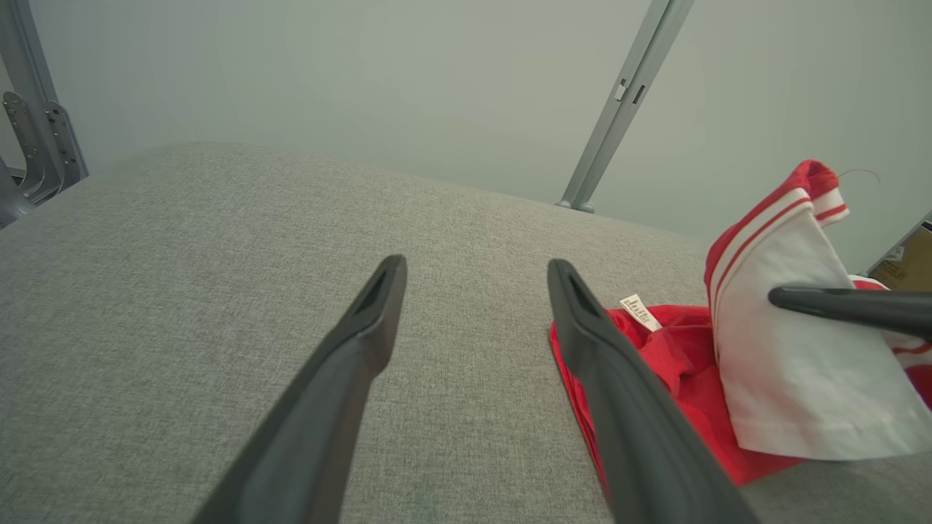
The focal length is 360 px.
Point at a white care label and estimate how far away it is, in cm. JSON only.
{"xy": [632, 304], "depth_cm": 29.2}
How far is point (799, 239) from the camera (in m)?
0.179
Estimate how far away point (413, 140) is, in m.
0.634
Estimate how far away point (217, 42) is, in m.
0.521
